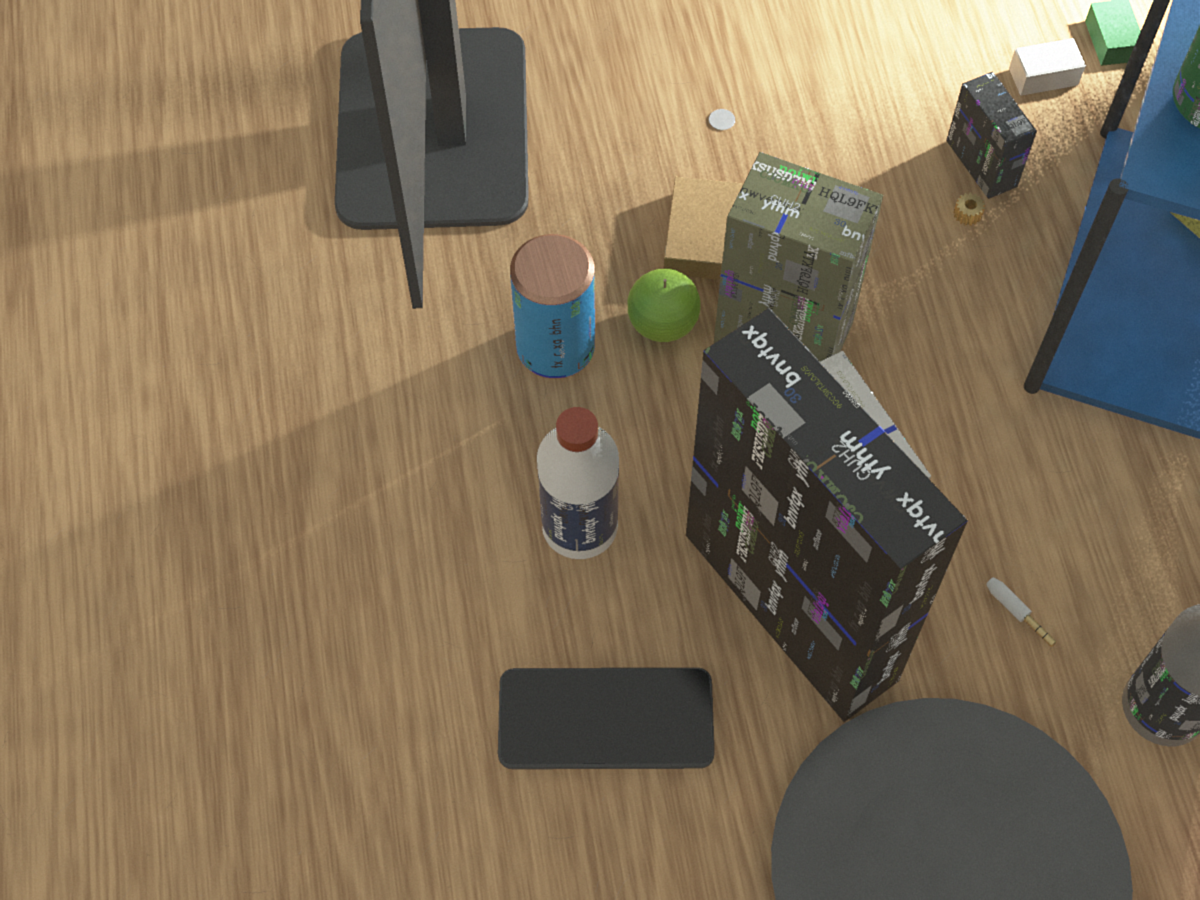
<question>The phone near (606, 718) and the gear near (969, 209): which is further from the camera?</question>
<answer>gear</answer>
<question>Pick the farther one: the point at (851, 12) or the bottle near (578, 485).</question>
<answer>point at (851, 12)</answer>
<question>Estimate the real-world distance between the point at (693, 345) and the gear near (969, 209). Use m. Round it. Leave out the unit.</question>
<answer>0.3</answer>
<question>depth of the plug near (1018, 608)
Use m. Round it. Leave out the unit.</question>
<answer>1.3</answer>
<question>If I drew a straight line from the point at (1156, 405) to the plug near (1018, 608), how long would it be, in m? Round it. Leave out the unit.</question>
<answer>0.2</answer>
<question>From this vantage point, how far off is the point at (693, 345), in m? Round it. Leave out the unit.</question>
<answer>1.5</answer>
<question>depth of the point at (886, 731)
Use m. Round it. Leave out the unit.</question>
<answer>1.3</answer>
<question>Camera-to-point at (239, 258) range, in m? Round it. Leave out the unit.</question>
<answer>1.5</answer>
